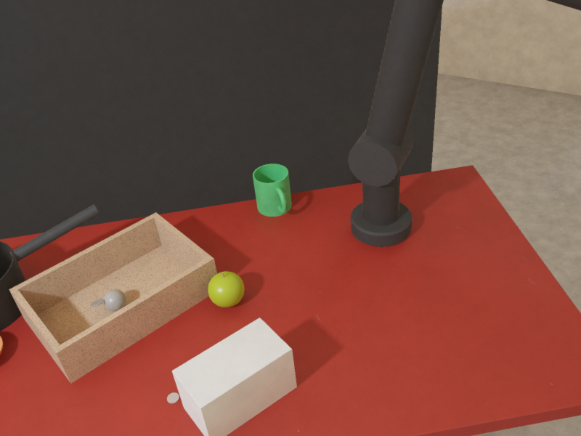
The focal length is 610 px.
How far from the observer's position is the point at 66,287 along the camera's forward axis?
1125 mm

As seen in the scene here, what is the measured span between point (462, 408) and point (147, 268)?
634mm

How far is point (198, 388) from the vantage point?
840 mm

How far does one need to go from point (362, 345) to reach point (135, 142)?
2.758ft

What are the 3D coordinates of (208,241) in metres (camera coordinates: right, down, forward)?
(-0.167, 0.048, 1.237)

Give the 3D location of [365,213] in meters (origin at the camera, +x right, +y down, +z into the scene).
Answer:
(0.146, -0.009, 1.179)

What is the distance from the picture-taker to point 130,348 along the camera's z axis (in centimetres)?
102.9

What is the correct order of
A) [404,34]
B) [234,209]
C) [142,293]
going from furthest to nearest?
[234,209] > [142,293] > [404,34]

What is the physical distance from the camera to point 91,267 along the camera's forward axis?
1.144 metres

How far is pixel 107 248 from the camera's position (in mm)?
1150

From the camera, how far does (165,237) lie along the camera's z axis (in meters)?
1.193

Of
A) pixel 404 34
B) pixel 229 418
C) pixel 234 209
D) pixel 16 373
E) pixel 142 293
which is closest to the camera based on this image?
pixel 229 418

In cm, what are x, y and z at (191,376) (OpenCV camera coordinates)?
(-14.0, 22.3, 85.8)

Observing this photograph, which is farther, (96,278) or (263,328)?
(96,278)

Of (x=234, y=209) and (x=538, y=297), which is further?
(x=234, y=209)

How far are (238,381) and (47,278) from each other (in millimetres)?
456

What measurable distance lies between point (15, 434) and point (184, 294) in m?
0.335

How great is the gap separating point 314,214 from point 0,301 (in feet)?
2.033

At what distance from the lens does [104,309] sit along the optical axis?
110.3 cm

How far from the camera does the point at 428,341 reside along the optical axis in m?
0.986

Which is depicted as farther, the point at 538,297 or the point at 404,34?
the point at 538,297

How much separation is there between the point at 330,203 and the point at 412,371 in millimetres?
464

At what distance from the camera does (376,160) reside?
1.067 meters
